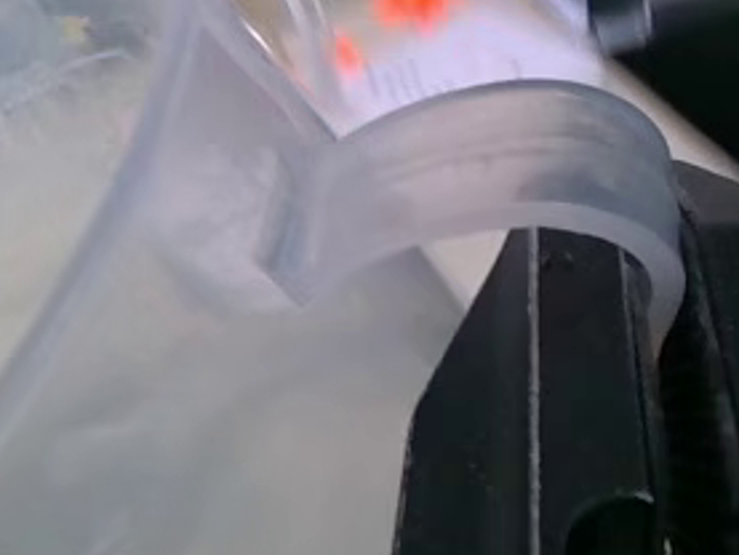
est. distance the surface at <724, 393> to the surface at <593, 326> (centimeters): 0.9
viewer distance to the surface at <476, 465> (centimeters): 6.4
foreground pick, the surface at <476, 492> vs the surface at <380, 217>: surface at <476, 492>
